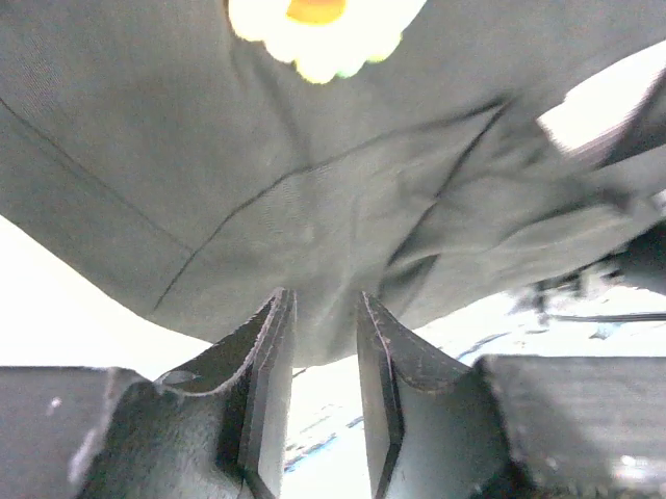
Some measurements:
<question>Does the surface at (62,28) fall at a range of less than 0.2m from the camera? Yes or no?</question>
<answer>yes</answer>
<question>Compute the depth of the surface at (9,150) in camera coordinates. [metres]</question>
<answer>0.13</answer>
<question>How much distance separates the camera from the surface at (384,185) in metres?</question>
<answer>0.20</answer>
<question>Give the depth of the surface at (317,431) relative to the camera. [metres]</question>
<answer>0.24</answer>
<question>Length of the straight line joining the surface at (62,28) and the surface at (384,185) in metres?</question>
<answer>0.14</answer>
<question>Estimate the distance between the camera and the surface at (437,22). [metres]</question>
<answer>0.19</answer>
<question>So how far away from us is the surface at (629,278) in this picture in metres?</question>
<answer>0.31</answer>
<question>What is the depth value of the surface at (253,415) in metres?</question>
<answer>0.07</answer>
